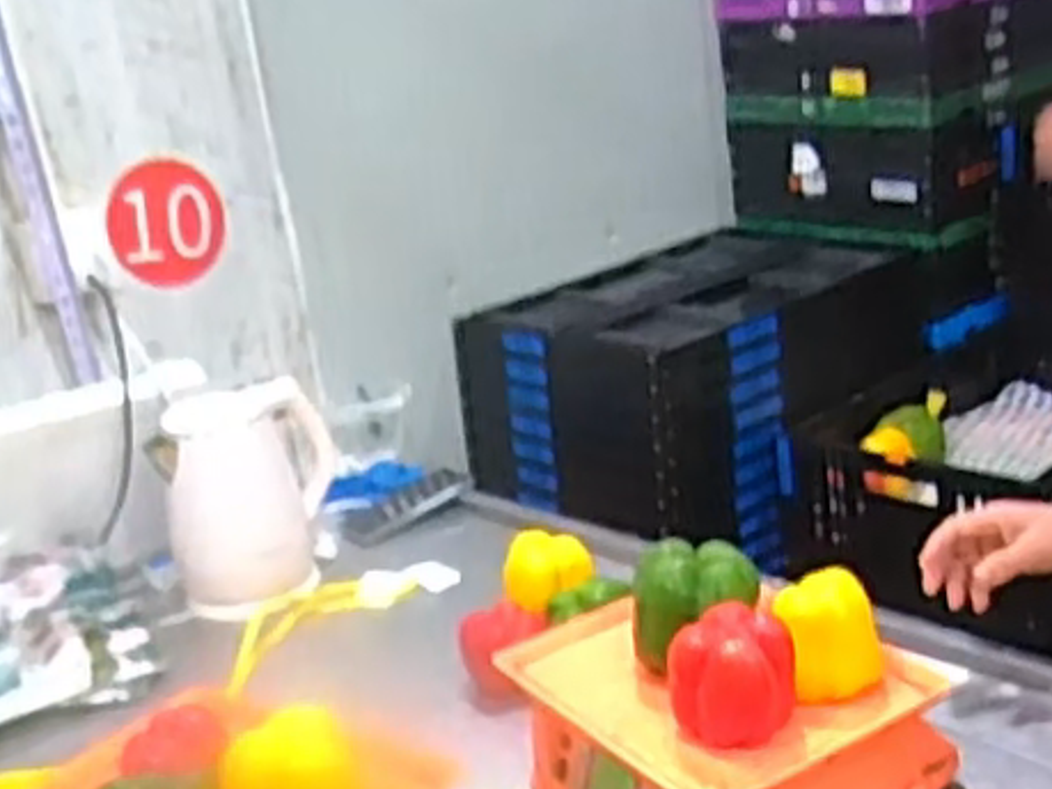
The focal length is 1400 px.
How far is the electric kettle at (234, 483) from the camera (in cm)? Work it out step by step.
Edges: (243, 386), (243, 619)
Actual size ≈ 26.1 cm
Size in the image = 619 - 386 = 233 px
Depth = focal length · actual size / size in the image = 1400 · 26.1 / 233 = 156.8 cm
